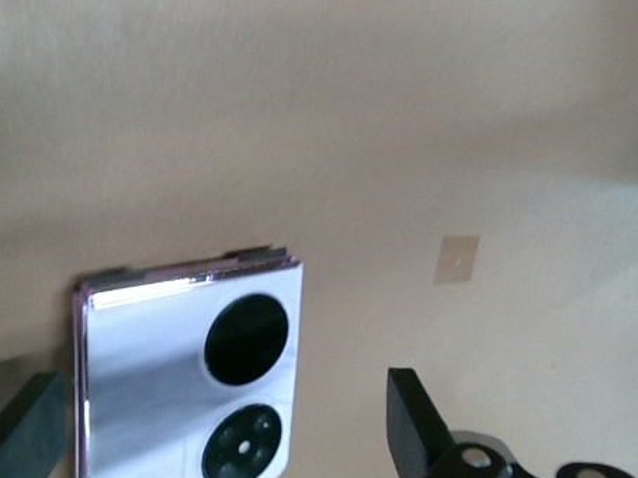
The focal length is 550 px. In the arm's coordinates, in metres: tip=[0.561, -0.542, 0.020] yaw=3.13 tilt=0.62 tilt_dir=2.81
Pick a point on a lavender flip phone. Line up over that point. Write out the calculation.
Lavender flip phone: pixel (190, 387)
Going straight down, the gripper lands at: (206, 358)
Gap right in the picture ≈ -0.006 m
Gap up in the picture ≈ -0.008 m
Picture right, in the arm's axes = (cos(yaw), sin(yaw)) = (cos(3.13), sin(3.13)) = (-1.000, 0.012)
Picture up, in the arm's axes = (-sin(yaw), cos(yaw)) = (-0.012, -1.000)
Move = gap right * picture right + gap up * picture up = -0.006 * (-1.000, 0.012) + (-0.008) * (-0.012, -1.000) = (0.006, 0.008) m
Target = tip + move = (0.561, -0.542) + (0.006, 0.008) = (0.567, -0.534) m
Distance to move = sqrt(0.006^2 + 0.008^2) = 0.010 m
Already lined up (within 0.02 m)? 0.010 < 0.02, so yes
